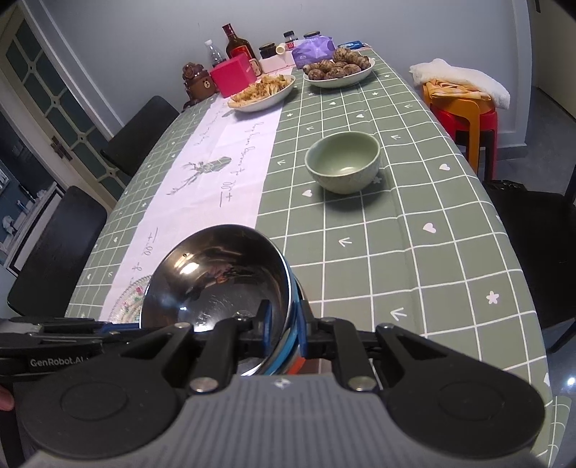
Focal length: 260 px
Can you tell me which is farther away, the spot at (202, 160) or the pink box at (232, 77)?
The pink box at (232, 77)
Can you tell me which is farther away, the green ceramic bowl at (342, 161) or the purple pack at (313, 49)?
The purple pack
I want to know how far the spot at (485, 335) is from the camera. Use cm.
18.1 cm
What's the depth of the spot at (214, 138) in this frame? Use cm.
63.5 cm
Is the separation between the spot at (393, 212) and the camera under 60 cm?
Yes
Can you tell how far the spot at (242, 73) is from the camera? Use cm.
78.1 cm
